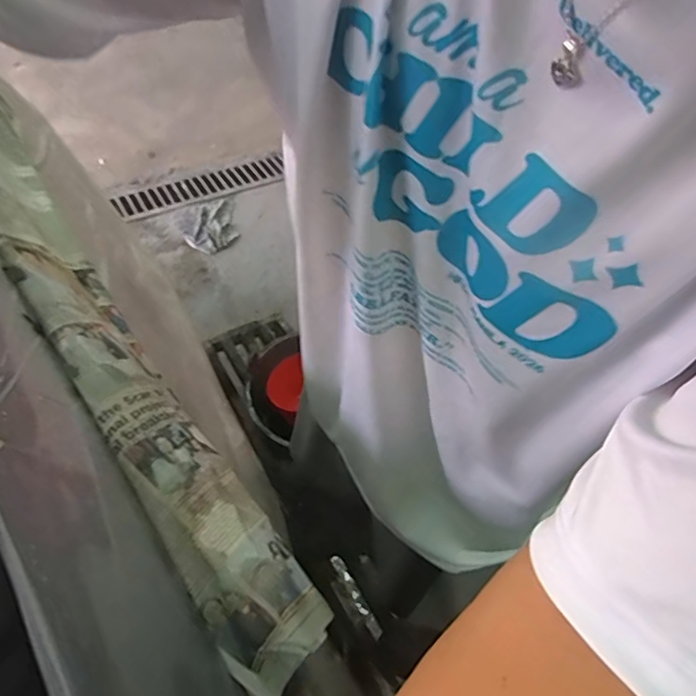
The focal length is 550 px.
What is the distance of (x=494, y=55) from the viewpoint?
18.1 centimetres

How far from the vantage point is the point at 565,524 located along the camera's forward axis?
0.196m

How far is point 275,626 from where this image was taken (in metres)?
0.414

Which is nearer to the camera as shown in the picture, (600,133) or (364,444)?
(600,133)

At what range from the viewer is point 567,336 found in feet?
0.724

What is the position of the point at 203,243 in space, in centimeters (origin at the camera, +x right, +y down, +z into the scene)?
(-68.8, -49.9, 262.5)

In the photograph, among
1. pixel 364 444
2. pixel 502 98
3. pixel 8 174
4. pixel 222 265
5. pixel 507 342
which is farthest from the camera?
pixel 222 265

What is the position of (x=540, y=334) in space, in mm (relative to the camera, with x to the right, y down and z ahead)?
(80, -5, 228)

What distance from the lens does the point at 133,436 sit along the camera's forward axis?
47.7cm

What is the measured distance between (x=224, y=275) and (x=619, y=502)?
2.430m

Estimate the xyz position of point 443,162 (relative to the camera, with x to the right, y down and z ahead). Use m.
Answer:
(0.039, -0.075, 0.221)

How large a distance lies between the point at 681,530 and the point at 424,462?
0.990 ft

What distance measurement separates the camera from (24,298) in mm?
527

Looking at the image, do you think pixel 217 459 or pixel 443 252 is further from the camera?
pixel 217 459

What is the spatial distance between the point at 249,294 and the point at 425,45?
225.2 cm

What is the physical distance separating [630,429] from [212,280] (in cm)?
241.2

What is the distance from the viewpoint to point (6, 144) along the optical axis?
0.757 metres

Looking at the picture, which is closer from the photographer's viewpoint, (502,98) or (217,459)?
(502,98)

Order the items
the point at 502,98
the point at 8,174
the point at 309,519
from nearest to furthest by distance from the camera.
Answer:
the point at 502,98 < the point at 8,174 < the point at 309,519

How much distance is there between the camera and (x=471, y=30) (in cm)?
18.4

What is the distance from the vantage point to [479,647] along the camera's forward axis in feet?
0.648

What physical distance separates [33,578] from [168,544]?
0.140 meters

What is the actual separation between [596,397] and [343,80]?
17.3 centimetres
